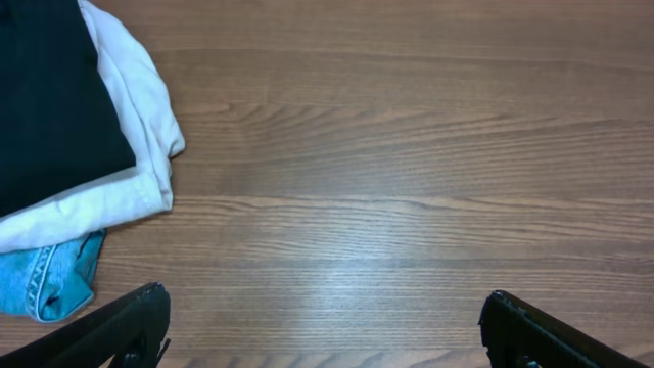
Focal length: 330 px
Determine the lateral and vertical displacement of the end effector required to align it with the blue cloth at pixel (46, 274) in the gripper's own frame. You'd move 9.9 inches left and 5.1 inches down.
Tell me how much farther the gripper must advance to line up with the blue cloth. I'd say 6.1 inches.
